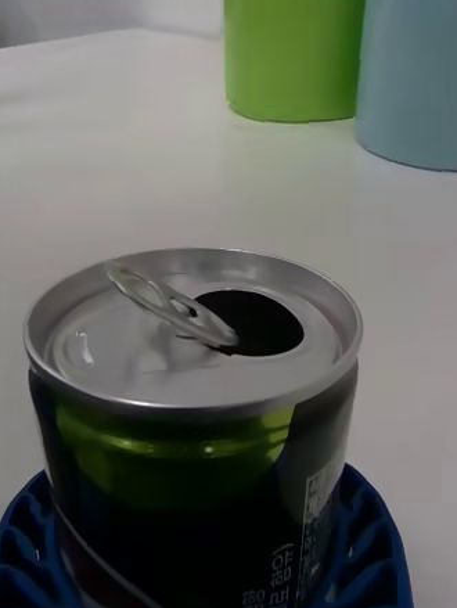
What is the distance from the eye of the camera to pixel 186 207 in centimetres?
37.0

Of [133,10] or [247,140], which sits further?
[133,10]

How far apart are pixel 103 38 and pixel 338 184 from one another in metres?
0.753

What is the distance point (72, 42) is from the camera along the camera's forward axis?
37.04 inches

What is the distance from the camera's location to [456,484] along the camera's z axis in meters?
0.189

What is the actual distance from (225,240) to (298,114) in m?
0.240

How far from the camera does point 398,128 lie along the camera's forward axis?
1.367 feet

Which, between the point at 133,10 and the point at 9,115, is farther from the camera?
the point at 133,10

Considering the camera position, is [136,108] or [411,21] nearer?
[411,21]

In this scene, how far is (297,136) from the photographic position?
1.601 ft

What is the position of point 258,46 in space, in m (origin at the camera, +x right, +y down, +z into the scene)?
(0.027, -0.235, 0.489)

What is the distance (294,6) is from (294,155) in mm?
133

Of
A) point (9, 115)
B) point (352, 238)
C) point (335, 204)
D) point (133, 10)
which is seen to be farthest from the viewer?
point (133, 10)

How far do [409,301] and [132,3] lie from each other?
0.989 m

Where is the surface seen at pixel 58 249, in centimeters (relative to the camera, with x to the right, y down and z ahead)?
(-10.2, -3.3, 32.2)

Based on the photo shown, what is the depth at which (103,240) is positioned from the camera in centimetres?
33.2

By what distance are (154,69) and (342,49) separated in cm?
33.1

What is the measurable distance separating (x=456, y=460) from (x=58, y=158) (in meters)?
0.385

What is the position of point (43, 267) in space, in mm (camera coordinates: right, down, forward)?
(-106, -21, 306)

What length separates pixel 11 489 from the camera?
0.607ft

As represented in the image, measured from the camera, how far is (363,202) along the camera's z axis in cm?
37.2

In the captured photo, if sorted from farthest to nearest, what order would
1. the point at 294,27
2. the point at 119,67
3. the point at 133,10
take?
the point at 133,10
the point at 119,67
the point at 294,27

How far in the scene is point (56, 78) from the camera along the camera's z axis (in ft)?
2.311
